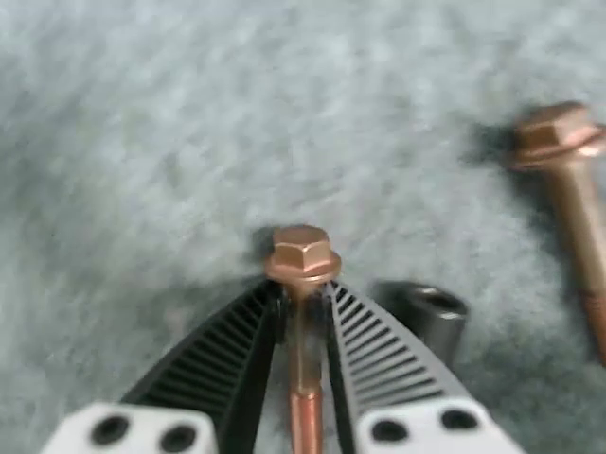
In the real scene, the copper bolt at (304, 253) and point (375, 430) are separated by 4 centimeters, point to point.
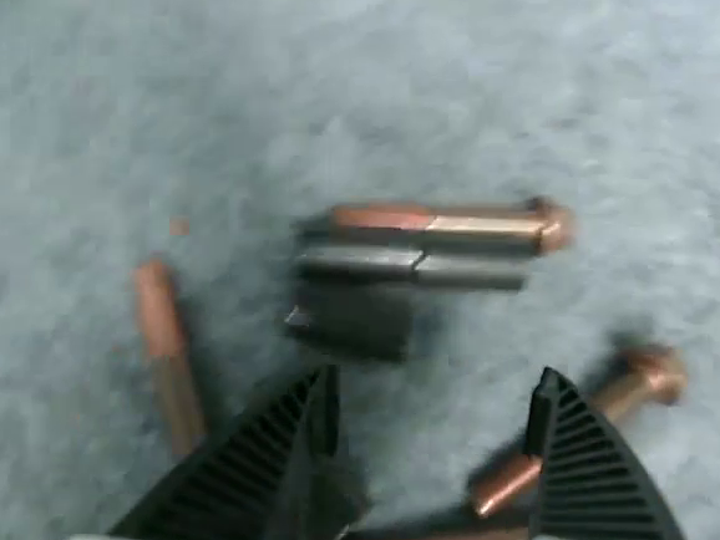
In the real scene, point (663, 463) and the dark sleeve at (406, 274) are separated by 9 centimeters, point to point.
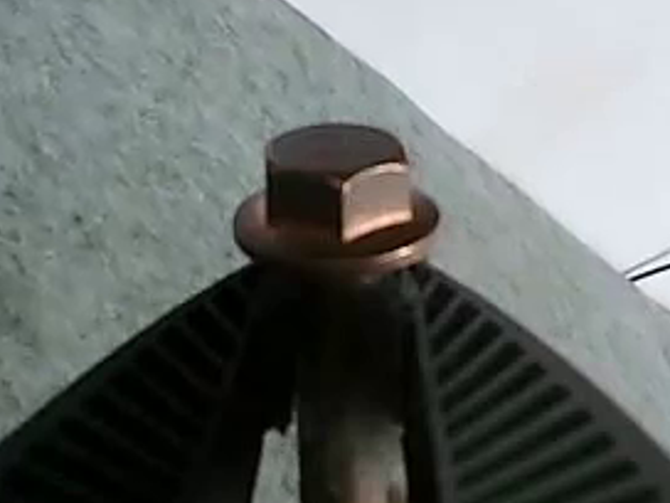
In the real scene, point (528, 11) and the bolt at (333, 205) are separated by 49 centimeters, point to point.
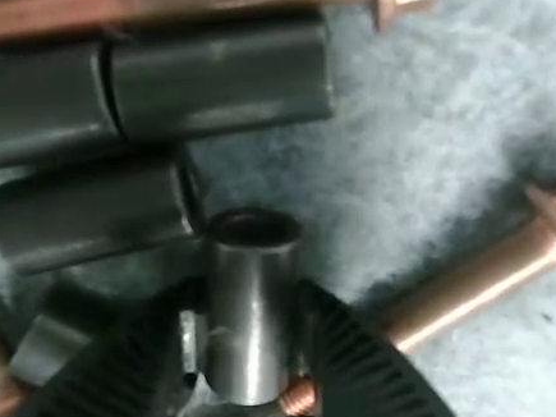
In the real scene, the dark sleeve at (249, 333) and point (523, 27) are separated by 7 centimeters, point to point.
